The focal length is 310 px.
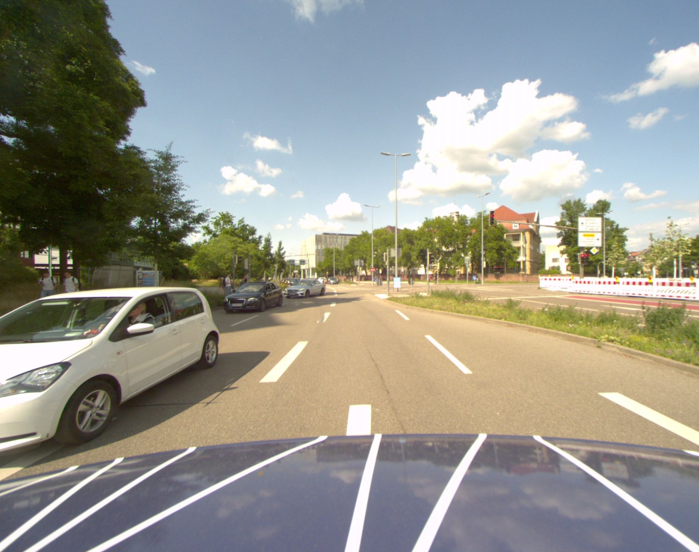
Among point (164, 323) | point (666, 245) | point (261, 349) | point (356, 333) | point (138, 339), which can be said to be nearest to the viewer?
point (138, 339)

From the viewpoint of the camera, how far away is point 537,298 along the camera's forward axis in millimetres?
18418

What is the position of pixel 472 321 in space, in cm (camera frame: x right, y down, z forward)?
(408, 150, 977)

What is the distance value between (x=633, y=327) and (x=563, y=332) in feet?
4.85

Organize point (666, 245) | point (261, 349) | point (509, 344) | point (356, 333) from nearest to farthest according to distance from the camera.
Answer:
point (509, 344) → point (261, 349) → point (356, 333) → point (666, 245)

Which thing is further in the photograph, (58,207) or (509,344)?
(58,207)

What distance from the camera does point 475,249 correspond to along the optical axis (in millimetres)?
76793

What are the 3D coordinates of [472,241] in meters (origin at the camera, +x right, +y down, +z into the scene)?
(31.70, -8.76, 75.81)

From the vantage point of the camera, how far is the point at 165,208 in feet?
43.0

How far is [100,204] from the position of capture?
54.3 feet

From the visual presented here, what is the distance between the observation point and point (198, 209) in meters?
14.7

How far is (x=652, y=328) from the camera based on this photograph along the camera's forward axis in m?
6.09

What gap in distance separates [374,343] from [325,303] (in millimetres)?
12161

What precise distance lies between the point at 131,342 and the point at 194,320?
165cm

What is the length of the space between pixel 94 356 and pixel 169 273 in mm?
50607

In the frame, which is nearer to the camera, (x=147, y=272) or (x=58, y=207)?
(x=58, y=207)

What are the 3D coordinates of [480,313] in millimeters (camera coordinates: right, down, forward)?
(5150, 1457, 11571)

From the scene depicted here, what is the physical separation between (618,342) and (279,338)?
318 inches

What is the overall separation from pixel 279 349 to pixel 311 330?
2.47 metres

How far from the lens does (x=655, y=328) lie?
6.07 meters

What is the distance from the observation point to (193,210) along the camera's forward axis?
14.7 m

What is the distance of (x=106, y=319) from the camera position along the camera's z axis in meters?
5.06
